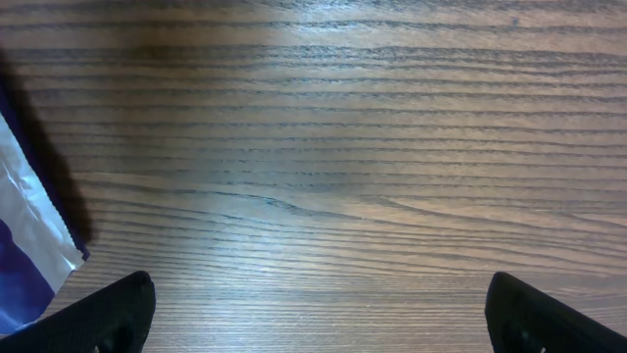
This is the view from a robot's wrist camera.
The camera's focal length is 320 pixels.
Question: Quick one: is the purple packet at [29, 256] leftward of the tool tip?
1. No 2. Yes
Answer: 2.

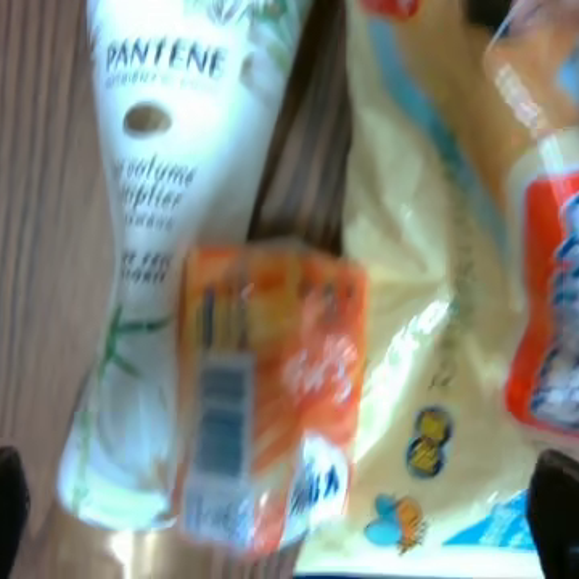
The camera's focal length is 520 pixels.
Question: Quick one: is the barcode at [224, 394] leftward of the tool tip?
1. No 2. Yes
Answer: 2.

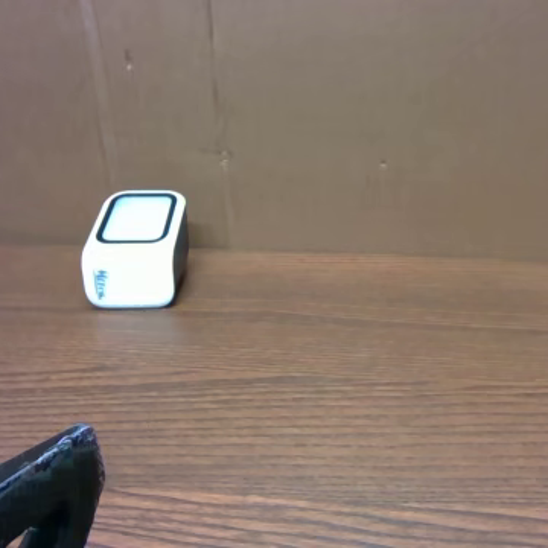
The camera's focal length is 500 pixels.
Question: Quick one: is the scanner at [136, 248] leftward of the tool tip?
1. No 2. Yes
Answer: 2.

